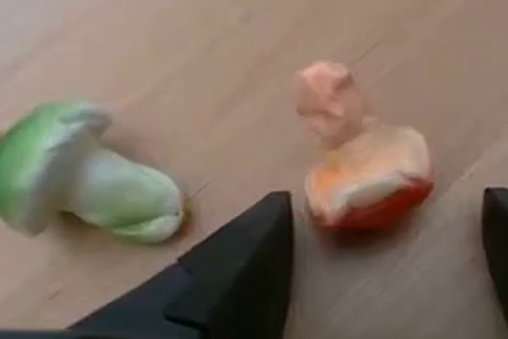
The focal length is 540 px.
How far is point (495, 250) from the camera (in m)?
0.098
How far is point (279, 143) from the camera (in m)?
0.116
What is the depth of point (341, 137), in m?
0.104
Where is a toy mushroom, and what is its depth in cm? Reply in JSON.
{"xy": [52, 171], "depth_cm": 9.0}
